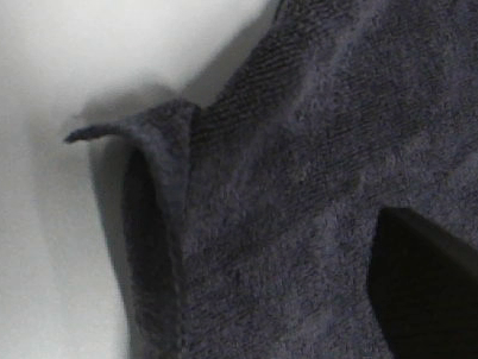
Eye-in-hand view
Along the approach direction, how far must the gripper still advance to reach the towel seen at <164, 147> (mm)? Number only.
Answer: 17
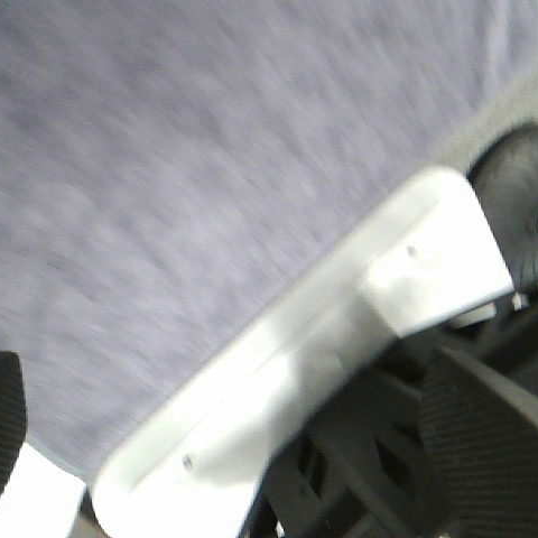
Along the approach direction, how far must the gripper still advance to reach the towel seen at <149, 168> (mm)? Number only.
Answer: 123
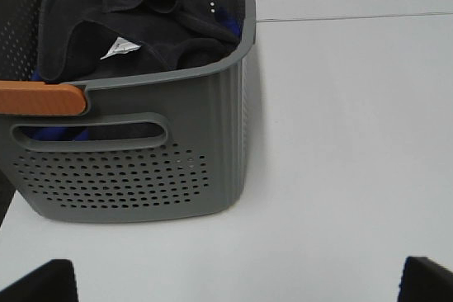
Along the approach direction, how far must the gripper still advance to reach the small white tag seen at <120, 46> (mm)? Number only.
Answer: 340
